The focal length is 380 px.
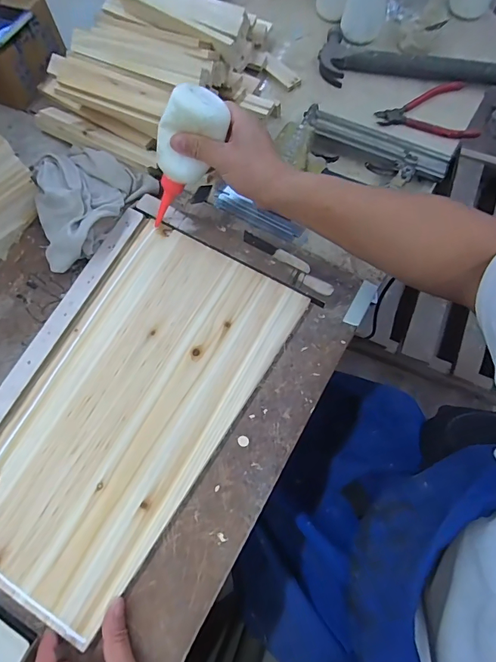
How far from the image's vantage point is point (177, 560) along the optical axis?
389 millimetres

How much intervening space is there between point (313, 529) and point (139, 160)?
1.734 ft

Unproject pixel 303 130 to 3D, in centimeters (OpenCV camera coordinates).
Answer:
(7.3, -26.4, 50.2)

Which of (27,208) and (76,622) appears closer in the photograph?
(76,622)

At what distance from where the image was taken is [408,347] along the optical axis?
106.4cm

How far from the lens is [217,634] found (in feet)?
1.67

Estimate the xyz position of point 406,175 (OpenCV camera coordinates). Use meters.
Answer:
(0.212, -0.207, 0.508)

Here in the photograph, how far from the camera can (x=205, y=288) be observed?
0.48m

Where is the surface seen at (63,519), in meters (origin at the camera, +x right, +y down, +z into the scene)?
(-0.191, 0.194, 0.393)

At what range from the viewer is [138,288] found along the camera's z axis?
0.48 meters

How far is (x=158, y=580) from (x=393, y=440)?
314 mm

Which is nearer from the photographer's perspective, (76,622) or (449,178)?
(76,622)

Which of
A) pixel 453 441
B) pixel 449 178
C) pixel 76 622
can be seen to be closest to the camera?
pixel 76 622

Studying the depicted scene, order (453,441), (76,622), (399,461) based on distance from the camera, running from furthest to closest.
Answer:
(453,441) → (399,461) → (76,622)

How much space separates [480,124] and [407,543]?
5.209ft

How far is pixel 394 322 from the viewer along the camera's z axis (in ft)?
3.48

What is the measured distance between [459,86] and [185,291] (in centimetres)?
52.3

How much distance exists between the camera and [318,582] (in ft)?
1.49

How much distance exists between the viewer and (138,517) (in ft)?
1.29

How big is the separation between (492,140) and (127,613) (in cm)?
173.7

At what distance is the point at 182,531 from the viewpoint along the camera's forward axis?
15.71 inches

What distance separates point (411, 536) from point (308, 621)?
198mm

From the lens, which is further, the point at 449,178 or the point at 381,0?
the point at 449,178
